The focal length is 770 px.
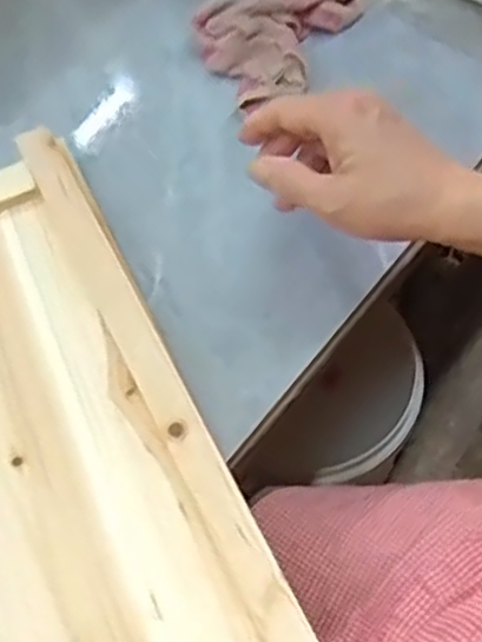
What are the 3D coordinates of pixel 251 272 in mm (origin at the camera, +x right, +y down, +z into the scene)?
(9, -33, 578)

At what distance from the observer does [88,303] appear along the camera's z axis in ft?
1.765

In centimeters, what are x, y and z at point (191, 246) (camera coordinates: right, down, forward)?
(-3.5, -5.2, 59.2)

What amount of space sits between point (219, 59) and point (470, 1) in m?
0.212

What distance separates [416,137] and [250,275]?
0.179m

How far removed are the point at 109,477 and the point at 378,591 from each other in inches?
7.90

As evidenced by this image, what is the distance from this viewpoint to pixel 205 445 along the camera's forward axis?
473 millimetres

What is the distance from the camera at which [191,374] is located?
53.8 cm

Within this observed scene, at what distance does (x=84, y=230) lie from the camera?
563 millimetres

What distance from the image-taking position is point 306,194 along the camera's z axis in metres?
0.449

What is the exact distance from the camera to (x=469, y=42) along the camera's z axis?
2.133ft

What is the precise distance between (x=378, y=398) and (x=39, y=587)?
21.34 inches

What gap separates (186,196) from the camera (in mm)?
614

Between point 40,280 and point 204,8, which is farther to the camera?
point 204,8

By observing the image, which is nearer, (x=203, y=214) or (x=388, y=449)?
(x=203, y=214)

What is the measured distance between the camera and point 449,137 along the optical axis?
62.7 cm

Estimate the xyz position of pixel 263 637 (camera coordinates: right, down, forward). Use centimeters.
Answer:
(1.2, 18.0, 42.0)

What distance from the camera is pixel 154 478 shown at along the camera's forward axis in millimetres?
475

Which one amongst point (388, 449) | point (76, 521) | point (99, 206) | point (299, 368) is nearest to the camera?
point (76, 521)

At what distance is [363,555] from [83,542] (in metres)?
0.196

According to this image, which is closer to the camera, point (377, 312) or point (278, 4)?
point (278, 4)

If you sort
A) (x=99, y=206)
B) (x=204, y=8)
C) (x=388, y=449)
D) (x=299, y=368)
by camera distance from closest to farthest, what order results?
(x=299, y=368) → (x=99, y=206) → (x=204, y=8) → (x=388, y=449)

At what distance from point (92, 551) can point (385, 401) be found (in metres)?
0.521
